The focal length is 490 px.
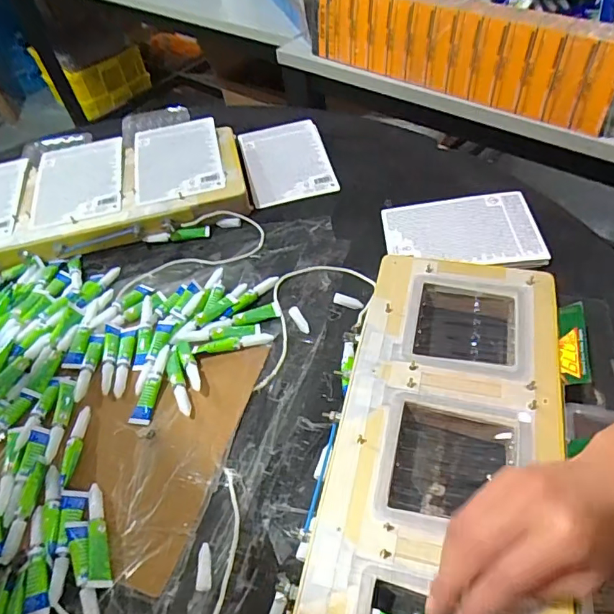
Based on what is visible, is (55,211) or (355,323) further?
(55,211)

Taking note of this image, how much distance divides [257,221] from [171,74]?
231.4cm

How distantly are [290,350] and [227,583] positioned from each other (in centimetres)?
21.2

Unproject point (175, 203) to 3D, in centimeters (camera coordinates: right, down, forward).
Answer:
(-16.4, -12.9, 60.8)

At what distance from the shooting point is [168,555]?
0.379 m

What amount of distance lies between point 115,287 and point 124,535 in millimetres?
291

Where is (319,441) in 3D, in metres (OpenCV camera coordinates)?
(0.011, 0.120, 0.434)

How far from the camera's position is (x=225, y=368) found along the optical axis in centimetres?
48.4

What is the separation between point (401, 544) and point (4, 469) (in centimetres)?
33.4

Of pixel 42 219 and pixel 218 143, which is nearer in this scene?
pixel 42 219

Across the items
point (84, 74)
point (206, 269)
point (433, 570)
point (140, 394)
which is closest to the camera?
point (433, 570)

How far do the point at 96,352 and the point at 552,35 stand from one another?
2.165ft

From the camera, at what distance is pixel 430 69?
2.537ft

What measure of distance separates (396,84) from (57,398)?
684 millimetres

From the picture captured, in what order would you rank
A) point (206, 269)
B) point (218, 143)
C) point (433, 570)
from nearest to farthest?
point (433, 570), point (206, 269), point (218, 143)

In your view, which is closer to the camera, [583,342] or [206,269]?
[583,342]

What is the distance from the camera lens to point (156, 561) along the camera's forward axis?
377 mm

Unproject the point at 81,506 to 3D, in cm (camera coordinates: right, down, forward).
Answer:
(-18.6, 16.5, 40.2)

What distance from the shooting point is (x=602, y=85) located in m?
0.601

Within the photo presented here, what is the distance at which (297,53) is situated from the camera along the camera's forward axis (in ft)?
2.959

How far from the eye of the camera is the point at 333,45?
871mm

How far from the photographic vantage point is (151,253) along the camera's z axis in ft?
2.010

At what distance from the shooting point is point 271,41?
100.8 cm
